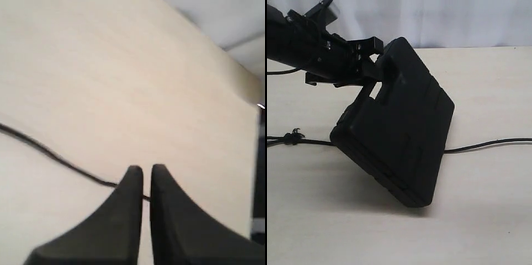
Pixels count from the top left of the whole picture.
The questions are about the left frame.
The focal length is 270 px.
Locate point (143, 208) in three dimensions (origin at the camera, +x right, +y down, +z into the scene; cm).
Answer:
(1.9, 12.7, 46.2)

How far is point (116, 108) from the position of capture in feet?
1.543

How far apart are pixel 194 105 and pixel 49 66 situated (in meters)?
0.318

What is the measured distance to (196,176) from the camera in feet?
1.805

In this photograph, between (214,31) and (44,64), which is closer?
(44,64)

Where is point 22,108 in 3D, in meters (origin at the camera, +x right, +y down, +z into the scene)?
(-0.152, -0.034, 0.381)

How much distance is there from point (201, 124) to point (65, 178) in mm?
326

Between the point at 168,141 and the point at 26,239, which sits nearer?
the point at 26,239

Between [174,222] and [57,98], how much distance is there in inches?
14.57

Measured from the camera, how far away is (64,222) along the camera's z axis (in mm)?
384

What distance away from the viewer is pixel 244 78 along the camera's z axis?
73.6cm

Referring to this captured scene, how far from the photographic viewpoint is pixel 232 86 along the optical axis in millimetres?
691

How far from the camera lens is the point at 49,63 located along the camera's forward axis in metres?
0.416

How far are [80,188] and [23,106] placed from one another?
0.465ft

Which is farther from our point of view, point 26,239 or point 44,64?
point 44,64

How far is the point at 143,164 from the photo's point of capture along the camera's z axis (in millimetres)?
481

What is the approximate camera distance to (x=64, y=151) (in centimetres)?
40.4
